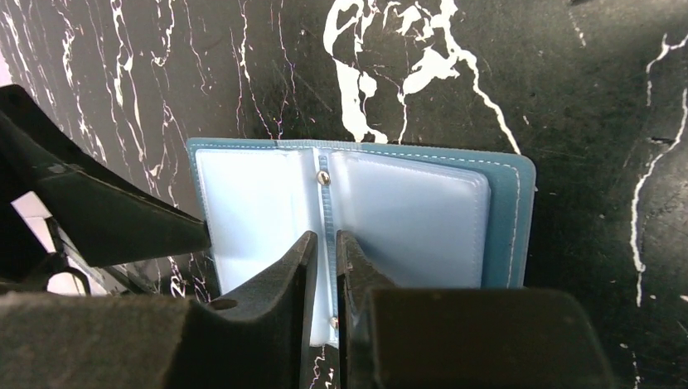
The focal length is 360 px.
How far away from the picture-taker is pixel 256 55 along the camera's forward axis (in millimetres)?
159

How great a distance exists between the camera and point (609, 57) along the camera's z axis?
0.083 m

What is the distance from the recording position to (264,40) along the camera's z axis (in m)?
0.153

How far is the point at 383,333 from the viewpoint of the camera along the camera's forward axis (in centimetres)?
3.3

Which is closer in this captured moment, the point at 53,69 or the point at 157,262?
the point at 157,262

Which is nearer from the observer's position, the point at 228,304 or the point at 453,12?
the point at 228,304

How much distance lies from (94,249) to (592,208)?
0.723 ft

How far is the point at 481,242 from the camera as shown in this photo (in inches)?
4.36

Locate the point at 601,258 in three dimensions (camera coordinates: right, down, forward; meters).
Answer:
(0.069, 0.017, 0.095)

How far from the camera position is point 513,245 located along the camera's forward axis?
0.354 ft

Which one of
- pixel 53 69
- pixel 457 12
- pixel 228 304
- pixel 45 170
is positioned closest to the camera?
pixel 228 304

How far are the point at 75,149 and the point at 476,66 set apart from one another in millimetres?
189

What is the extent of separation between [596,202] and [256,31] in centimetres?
14.1

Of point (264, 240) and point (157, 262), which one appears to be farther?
point (157, 262)

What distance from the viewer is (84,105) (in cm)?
32.1

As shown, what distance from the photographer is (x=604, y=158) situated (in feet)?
0.292

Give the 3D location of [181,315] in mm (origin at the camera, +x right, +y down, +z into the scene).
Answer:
(-16, 12, 35)

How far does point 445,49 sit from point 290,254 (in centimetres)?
7.8

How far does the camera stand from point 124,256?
0.192m

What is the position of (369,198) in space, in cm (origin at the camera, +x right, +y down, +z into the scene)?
(0.9, 0.1, 13.4)

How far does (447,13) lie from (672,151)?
0.065 m

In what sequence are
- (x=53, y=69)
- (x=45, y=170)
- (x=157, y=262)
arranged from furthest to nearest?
1. (x=53, y=69)
2. (x=157, y=262)
3. (x=45, y=170)

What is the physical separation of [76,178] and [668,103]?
0.219 meters
